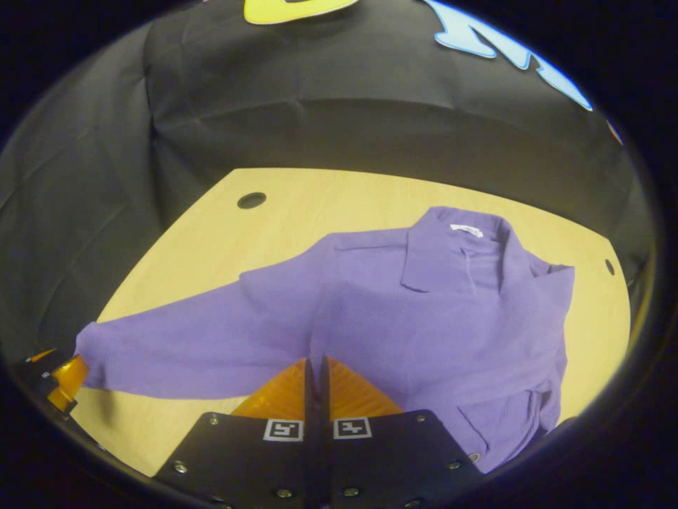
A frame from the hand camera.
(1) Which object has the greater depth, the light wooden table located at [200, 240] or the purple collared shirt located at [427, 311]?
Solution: That would be the light wooden table.
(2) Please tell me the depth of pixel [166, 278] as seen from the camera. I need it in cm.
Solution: Pixel [166, 278] sits about 26.1 cm away.
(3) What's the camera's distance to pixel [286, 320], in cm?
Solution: Depth: 20.9 cm.
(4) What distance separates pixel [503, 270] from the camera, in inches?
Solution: Approximately 9.2 in.
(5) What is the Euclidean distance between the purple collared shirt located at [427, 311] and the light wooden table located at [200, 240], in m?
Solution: roughly 0.343 m
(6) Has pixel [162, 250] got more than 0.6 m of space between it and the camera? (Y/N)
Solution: N.
